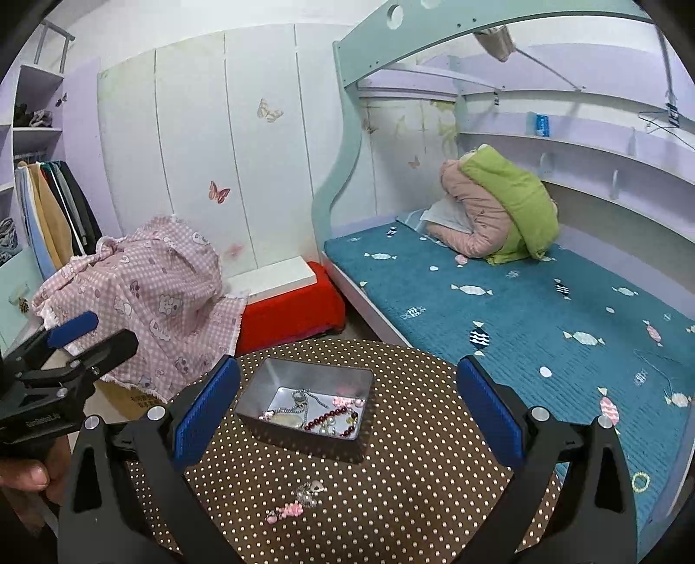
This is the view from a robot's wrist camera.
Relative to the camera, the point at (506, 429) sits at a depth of 0.063m.
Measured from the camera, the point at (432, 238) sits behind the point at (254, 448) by 1.188m.
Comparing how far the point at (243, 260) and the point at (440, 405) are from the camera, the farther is the point at (243, 260).
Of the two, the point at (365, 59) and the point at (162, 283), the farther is the point at (365, 59).
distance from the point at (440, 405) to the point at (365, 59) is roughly 1.341m
